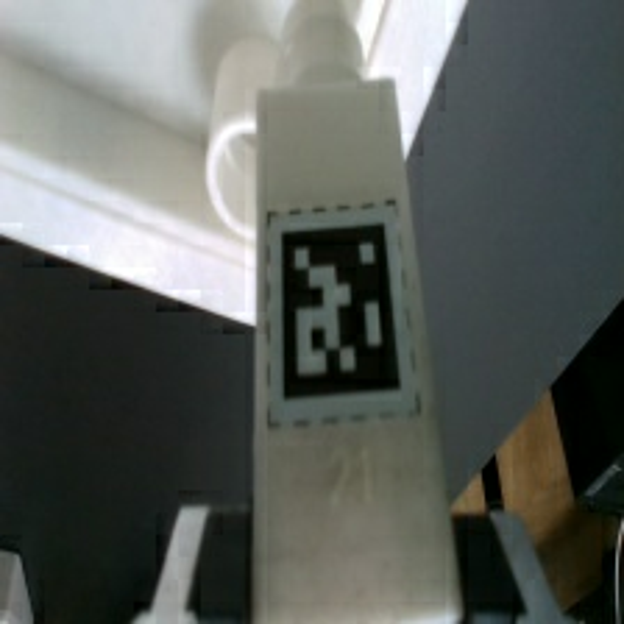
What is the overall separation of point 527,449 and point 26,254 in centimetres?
191.4

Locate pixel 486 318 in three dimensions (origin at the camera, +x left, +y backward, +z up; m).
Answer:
(-0.090, -0.235, -0.004)

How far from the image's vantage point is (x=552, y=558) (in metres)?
2.25

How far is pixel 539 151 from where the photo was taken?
186mm

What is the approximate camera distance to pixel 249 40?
16.0 centimetres

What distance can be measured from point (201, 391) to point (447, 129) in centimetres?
16.4

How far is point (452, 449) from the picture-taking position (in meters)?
0.30

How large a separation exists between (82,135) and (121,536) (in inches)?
9.95

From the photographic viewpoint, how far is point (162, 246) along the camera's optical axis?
0.17m

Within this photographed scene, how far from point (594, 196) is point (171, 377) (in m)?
0.22

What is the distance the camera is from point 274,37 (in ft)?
0.53

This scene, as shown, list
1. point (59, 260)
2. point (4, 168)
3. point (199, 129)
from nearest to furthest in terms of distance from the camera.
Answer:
1. point (4, 168)
2. point (199, 129)
3. point (59, 260)

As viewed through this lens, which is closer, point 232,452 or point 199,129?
point 199,129

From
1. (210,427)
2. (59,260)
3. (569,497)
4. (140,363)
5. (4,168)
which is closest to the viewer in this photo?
(4,168)

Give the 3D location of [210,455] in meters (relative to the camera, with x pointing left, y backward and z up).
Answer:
(0.072, -0.300, -0.057)

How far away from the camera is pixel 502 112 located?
0.18 metres

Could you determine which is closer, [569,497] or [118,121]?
[118,121]

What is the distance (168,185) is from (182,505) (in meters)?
0.21

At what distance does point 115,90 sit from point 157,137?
18mm

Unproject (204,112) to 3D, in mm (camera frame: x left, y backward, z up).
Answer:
(44, -172, 43)

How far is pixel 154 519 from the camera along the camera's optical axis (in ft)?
1.13

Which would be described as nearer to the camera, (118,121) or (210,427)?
(118,121)

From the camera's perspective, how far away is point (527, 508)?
2.02 m
